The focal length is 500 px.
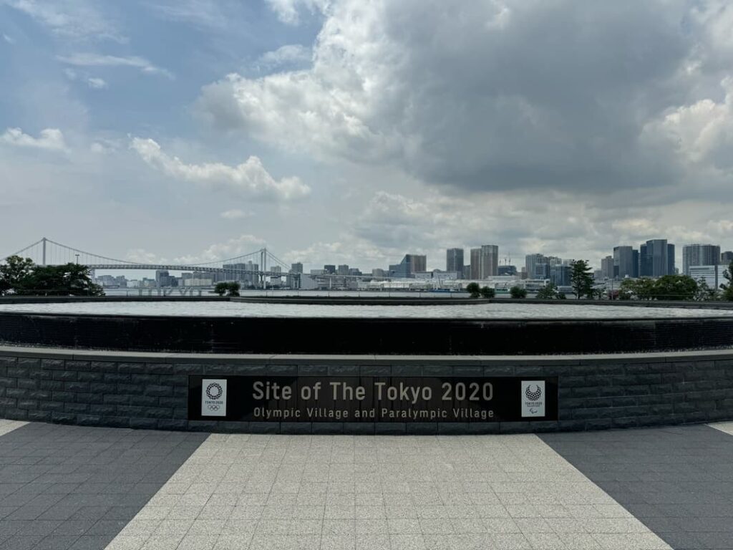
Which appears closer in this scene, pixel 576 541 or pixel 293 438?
pixel 576 541

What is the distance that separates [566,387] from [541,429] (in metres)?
0.68

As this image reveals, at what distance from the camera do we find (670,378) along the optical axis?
721 centimetres

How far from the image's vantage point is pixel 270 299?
1994 centimetres

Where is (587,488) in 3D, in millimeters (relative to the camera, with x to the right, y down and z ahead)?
(2268, 2187, 5125)

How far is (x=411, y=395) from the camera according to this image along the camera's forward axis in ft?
22.3

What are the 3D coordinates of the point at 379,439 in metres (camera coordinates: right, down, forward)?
(0.18, 2.18, 6.62)

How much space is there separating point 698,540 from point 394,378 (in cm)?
366

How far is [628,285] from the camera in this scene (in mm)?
49719

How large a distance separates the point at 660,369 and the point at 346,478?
488 centimetres

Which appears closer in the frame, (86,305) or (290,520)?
(290,520)

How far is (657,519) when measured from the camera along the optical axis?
445 centimetres

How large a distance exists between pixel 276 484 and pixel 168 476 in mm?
1200

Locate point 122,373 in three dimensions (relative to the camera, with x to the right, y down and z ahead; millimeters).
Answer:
(-3389, 1369, 6938)

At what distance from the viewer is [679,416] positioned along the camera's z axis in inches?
286

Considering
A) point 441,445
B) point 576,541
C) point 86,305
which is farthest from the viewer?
point 86,305

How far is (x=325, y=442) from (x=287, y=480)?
49.4 inches

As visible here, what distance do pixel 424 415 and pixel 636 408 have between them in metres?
3.06

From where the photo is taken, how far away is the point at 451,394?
6816 millimetres

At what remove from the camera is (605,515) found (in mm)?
4520

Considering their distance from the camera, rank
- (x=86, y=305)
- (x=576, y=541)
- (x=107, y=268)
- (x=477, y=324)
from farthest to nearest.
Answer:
(x=107, y=268), (x=86, y=305), (x=477, y=324), (x=576, y=541)

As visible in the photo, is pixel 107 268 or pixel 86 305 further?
pixel 107 268

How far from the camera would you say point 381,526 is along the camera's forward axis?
14.0 feet
